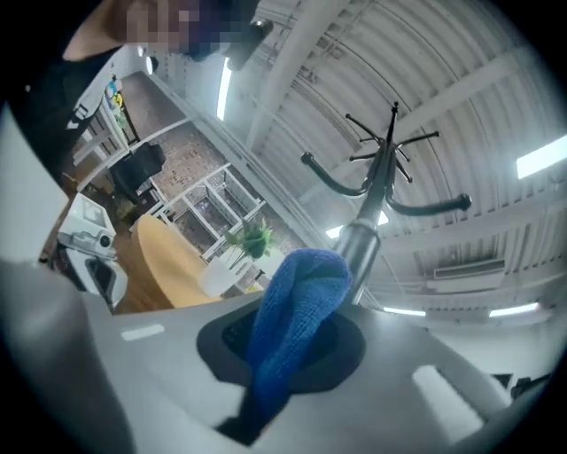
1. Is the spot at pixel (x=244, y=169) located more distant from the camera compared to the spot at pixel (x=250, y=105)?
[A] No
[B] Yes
B
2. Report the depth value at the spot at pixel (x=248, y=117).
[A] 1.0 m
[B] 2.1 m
B
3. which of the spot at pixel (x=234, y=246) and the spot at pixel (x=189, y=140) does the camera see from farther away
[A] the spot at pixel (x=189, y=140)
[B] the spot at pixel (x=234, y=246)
A
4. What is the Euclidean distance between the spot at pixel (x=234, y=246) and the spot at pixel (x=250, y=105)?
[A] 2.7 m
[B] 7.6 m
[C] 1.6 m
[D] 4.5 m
A
